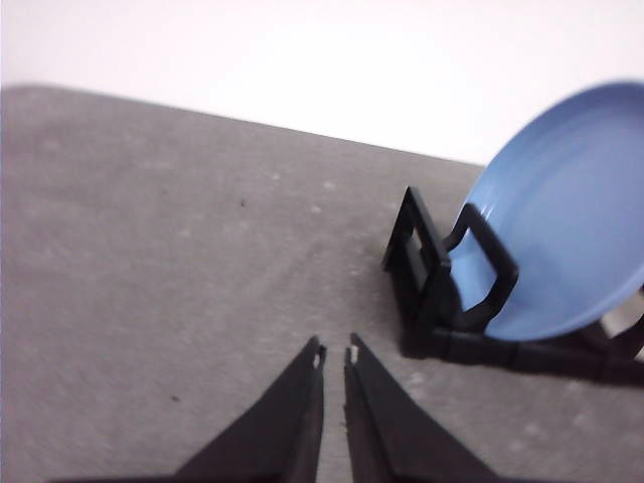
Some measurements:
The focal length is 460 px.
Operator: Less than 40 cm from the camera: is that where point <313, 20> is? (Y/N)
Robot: N
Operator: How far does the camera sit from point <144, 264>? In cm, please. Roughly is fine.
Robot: Estimated at 35 cm.
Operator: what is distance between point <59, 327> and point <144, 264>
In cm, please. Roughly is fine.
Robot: It comes to 8 cm.
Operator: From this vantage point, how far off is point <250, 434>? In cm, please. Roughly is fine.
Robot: It's roughly 8 cm from the lens.
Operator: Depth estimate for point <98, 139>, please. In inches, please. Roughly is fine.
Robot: Point <98, 139> sits about 21 in away.
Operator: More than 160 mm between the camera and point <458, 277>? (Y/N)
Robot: Y
